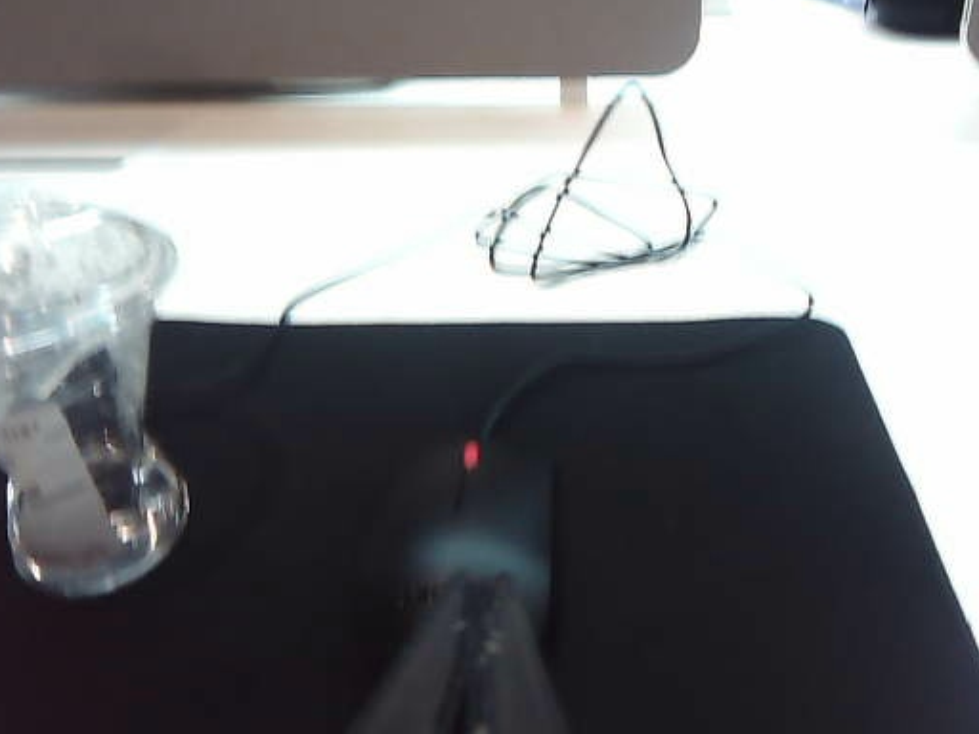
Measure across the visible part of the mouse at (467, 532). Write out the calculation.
Actual span: about 5.6 cm
Edge pixels: (375, 526), (549, 539)
Span in pixels = sqrt((549 - 375)^2 + (539 - 526)^2) = 174 px
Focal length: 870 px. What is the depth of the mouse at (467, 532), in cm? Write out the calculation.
Depth = focal length * actual span / span in pixels = 870 * 5.6 / 174 = 28.0 cm
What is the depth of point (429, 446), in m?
0.35
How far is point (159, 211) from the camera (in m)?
0.56
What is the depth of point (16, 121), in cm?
72.7
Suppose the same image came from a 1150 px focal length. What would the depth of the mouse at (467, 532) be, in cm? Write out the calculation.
Depth = focal length * actual span / span in pixels = 1150 * 5.6 / 174 = 37.0 cm
